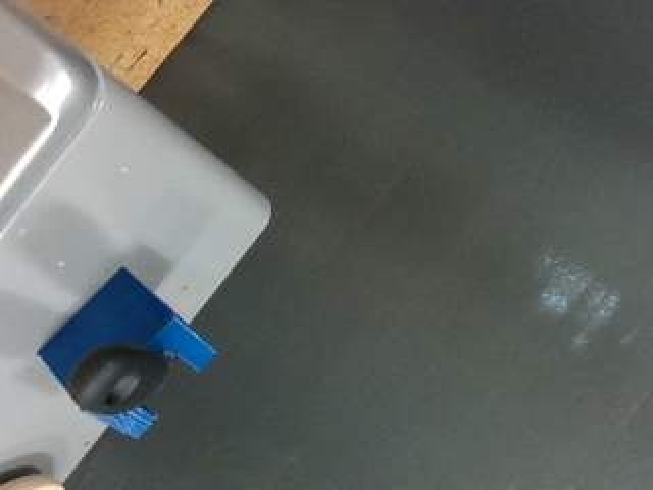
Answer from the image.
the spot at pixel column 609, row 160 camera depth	19.4 in.
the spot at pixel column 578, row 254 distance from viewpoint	19.0 in.
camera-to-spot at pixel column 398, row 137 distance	21.0 in.
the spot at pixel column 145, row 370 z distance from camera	8.0 in.
